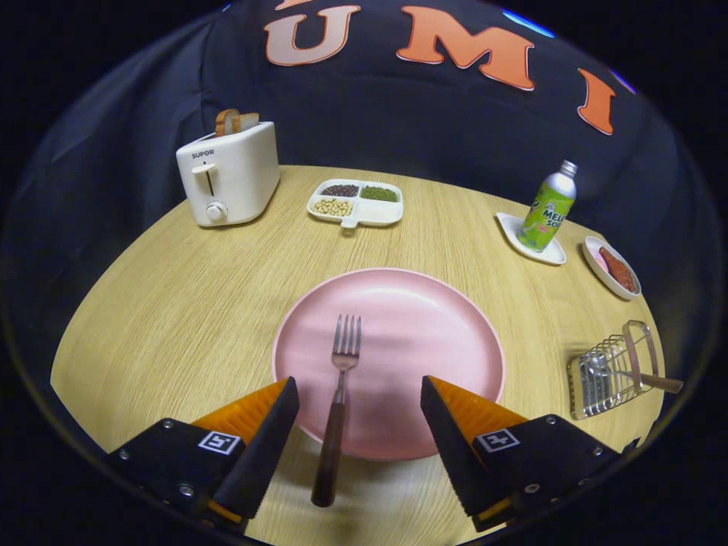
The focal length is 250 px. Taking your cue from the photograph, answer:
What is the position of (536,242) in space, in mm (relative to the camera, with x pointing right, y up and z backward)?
(291, 63, -344)

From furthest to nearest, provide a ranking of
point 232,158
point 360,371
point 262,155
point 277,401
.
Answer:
point 262,155, point 232,158, point 360,371, point 277,401

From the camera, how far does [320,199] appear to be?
15.60 inches

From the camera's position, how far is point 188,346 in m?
0.192

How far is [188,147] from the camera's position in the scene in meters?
0.234

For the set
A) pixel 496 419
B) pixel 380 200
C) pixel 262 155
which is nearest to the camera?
pixel 496 419

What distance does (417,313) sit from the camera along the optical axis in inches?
9.53

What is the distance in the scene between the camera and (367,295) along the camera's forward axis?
25.3 centimetres

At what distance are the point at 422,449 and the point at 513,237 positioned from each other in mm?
398

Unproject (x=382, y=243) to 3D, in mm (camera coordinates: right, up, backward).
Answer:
(26, 47, -339)

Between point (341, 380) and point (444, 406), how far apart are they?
10.0cm

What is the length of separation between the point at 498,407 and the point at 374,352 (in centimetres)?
13.2

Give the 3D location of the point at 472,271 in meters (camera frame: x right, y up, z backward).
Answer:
(0.144, 0.003, -0.309)

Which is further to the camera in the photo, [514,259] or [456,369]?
[514,259]

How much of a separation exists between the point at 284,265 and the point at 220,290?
0.086m

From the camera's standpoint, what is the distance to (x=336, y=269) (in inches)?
11.45

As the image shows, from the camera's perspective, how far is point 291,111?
54.4cm

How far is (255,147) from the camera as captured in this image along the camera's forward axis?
0.927 ft

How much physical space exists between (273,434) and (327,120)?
0.735m

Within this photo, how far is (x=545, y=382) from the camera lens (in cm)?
18.6

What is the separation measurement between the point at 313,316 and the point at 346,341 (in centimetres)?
4.1

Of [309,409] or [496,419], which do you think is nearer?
[496,419]

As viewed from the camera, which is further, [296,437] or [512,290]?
[512,290]
